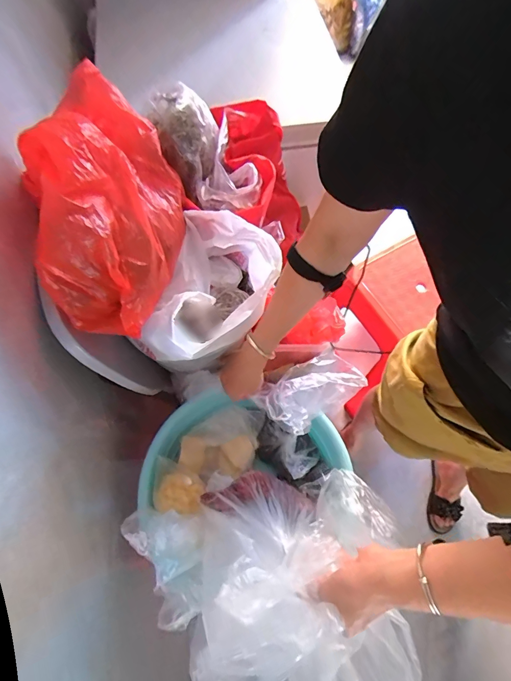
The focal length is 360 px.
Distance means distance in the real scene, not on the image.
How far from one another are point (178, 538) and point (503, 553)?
0.43 metres

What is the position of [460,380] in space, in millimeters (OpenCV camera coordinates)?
(241, 47, 421)

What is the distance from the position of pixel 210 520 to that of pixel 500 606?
0.41 metres

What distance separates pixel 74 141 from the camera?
0.38m

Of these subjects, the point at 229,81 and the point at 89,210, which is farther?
the point at 229,81

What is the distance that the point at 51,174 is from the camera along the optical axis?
38.1 centimetres

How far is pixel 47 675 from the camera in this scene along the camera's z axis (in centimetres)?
108.2

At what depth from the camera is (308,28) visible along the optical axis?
0.88 meters

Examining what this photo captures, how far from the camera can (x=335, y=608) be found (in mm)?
364

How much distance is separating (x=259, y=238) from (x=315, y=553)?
38.6 centimetres

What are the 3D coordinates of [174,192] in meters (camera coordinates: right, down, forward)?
(-0.115, -0.212, 0.507)

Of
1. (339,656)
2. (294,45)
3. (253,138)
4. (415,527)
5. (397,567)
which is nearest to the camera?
(397,567)

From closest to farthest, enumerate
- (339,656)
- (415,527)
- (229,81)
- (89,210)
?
(89,210), (339,656), (229,81), (415,527)

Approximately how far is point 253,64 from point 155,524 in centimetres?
95.4

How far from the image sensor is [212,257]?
59.4 cm

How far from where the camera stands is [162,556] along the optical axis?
19.61 inches

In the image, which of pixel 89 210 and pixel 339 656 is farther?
pixel 339 656

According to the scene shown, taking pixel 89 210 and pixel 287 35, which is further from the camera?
pixel 287 35

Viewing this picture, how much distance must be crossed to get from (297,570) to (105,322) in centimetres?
37.4

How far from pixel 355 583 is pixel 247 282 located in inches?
17.58

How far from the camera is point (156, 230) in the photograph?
0.47 meters

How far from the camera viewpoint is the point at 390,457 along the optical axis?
1222 mm

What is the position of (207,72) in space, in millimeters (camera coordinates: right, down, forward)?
(-99, -548, 720)
